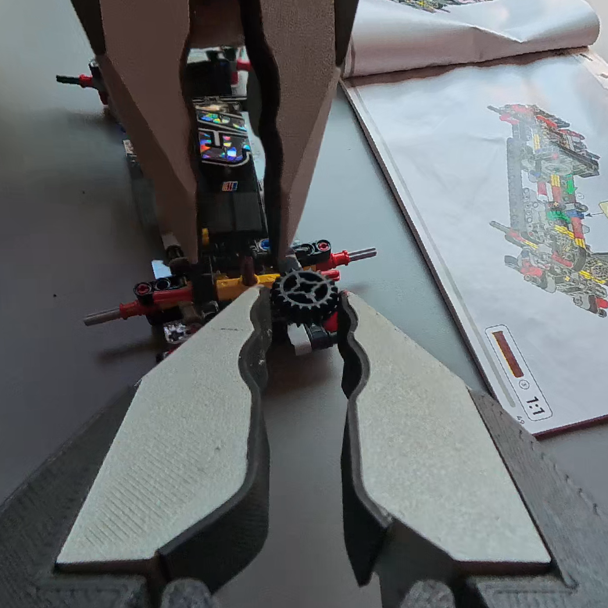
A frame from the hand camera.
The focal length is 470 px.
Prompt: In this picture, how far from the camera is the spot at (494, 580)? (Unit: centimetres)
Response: 5.9 cm.

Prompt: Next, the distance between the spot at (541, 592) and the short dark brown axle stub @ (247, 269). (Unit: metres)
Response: 0.135 m.

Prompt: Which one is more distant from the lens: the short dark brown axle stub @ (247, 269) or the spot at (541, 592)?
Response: The short dark brown axle stub @ (247, 269).

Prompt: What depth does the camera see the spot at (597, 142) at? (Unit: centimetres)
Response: 29.8 cm.

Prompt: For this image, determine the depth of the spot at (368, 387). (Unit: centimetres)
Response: 9.4 cm.

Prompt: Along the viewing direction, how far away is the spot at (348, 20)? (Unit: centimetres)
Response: 15.7 cm.

